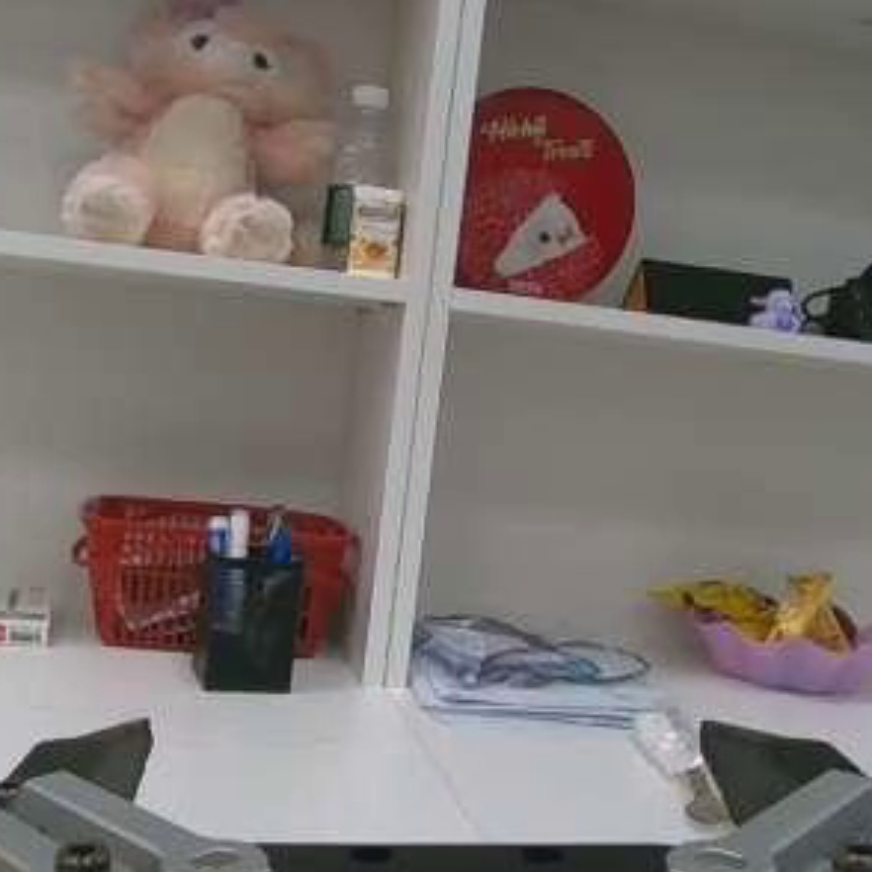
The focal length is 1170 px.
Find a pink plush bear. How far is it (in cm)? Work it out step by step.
Position in the image: (212, 120)
Opposite edges: (83, 105), (333, 136)
Size in the image = √((333 - 83)² + (136 - 105)²) = 252 px
True size ≈ 22.3 cm
Distance = focal length · true size / size in the image = 1170 · 22.3 / 252 = 103.5 cm
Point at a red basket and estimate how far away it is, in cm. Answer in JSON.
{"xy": [143, 544], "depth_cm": 101.3}
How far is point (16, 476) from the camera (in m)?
1.16
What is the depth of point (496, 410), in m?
1.24
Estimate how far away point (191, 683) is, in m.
0.95
